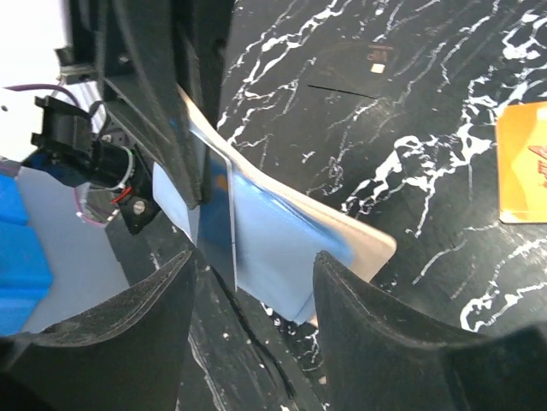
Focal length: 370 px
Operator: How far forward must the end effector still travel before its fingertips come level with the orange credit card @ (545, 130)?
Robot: 13.6 centimetres.
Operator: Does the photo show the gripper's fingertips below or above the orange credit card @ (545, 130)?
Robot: Below.
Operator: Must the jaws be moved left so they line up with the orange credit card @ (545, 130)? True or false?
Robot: False.
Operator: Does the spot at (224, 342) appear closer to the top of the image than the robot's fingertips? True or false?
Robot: False.
